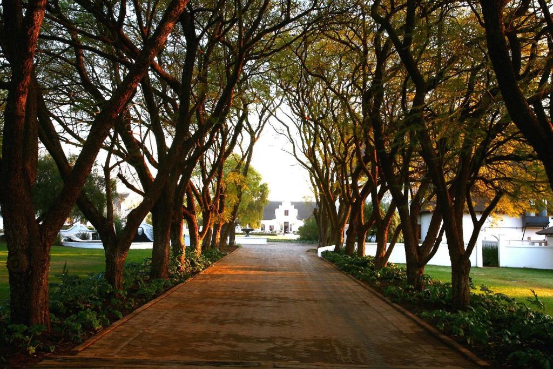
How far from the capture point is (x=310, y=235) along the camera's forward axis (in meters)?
50.9

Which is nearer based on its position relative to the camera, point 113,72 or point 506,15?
point 506,15

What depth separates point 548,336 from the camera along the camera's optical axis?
243 inches

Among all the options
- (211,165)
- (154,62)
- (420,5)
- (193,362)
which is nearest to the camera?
(193,362)

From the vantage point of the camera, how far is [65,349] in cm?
591

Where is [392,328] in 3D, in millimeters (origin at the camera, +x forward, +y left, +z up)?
(7844, -1798, -2238)

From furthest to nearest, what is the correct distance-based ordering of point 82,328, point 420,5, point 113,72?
1. point 113,72
2. point 420,5
3. point 82,328

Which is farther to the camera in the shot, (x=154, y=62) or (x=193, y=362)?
(x=154, y=62)

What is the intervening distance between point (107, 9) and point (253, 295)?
23.4 ft

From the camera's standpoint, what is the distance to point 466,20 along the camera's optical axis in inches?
380

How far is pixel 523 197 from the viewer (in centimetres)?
1155

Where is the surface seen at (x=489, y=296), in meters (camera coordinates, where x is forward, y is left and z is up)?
(10.20, -4.29, -2.26)

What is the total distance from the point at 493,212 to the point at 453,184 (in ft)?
20.7

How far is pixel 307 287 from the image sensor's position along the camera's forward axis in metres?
13.1

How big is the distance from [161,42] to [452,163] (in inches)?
291

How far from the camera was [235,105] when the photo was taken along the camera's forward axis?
15594 mm

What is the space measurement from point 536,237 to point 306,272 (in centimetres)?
2824

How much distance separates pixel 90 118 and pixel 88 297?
5231 millimetres

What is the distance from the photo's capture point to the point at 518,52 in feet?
21.1

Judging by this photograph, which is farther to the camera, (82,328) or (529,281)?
(529,281)

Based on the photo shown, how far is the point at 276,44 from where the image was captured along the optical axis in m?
14.9

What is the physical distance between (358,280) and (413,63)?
306 inches

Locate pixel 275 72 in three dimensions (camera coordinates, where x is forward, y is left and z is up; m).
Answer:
(17.30, 0.05, 3.84)
